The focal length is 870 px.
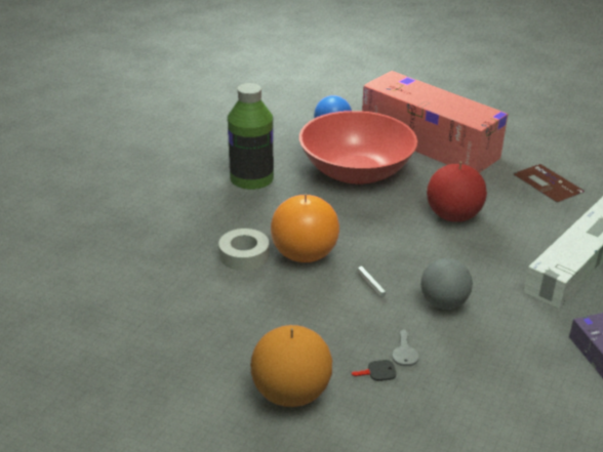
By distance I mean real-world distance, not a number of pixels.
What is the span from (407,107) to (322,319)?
16.13 inches

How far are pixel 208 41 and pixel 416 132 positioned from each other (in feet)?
1.665

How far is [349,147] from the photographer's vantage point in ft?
4.089

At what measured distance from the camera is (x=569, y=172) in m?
1.214

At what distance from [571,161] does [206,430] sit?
0.698m

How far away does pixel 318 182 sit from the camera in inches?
46.56

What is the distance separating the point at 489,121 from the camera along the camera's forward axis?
118.3 cm

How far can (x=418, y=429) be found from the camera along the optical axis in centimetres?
81.7

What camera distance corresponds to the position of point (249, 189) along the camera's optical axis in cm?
116.6

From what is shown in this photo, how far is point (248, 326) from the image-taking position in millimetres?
938

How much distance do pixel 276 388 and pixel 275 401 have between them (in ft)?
0.062

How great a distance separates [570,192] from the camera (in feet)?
3.837

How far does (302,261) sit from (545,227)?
0.323 meters

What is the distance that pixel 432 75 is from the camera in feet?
4.829

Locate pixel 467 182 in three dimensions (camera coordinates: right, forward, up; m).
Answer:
(0.203, 1.066, 0.053)

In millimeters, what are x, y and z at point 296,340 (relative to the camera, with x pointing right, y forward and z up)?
(-4, 812, -107)

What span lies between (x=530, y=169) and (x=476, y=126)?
113 millimetres

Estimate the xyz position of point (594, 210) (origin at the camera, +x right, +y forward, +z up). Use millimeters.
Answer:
(360, 1064, 19)
